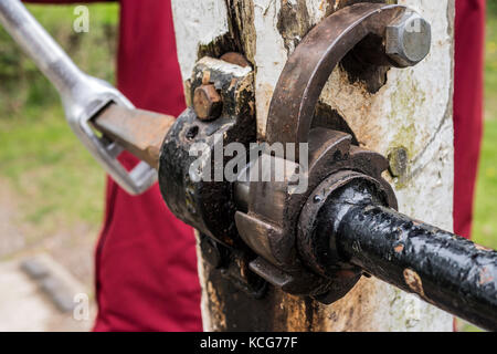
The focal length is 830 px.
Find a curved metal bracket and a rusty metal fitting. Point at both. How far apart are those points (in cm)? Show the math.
Curved metal bracket: pixel (320, 66), depth ≈ 45.0 cm
Rusty metal fitting: pixel (408, 39), depth ≈ 46.4 cm
Difference across the image ≈ 5.3 cm
Depth difference = 46.4 − 45.0 = 1.4 cm
Straight-line distance = √(difference across the image² + depth difference²) = √(5.3² + 1.4²) = 5.5 cm
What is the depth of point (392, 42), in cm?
46.2
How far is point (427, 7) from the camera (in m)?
0.52
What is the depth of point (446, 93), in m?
0.55
